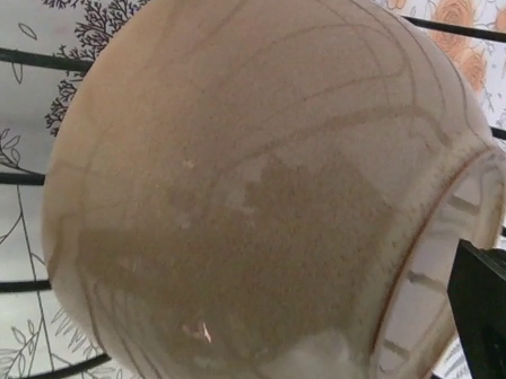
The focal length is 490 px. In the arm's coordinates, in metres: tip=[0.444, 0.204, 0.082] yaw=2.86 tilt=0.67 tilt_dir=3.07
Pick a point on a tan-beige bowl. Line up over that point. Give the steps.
Tan-beige bowl: at (259, 184)
Where the gripper would land: (218, 292)
Error right in the picture ≈ 0.002 m
Error up in the picture ≈ 0.027 m
Picture right, in the arm's axes = (cos(yaw), sin(yaw)) = (cos(2.86), sin(2.86)) = (-0.961, 0.278)
Picture up, in the arm's axes = (-sin(yaw), cos(yaw)) = (-0.278, -0.961)
Move = error right × picture right + error up × picture up = 0.002 × (-0.961, 0.278) + 0.027 × (-0.278, -0.961) = (-0.009, -0.025) m
New position = tip + move = (0.444, 0.204) + (-0.009, -0.025) = (0.435, 0.179) m
Length of the move = √((-0.009)² + (-0.025)²) = 0.027 m
Lined up to begin with (within 0.02 m)? 0.027 ≥ 0.02, so no
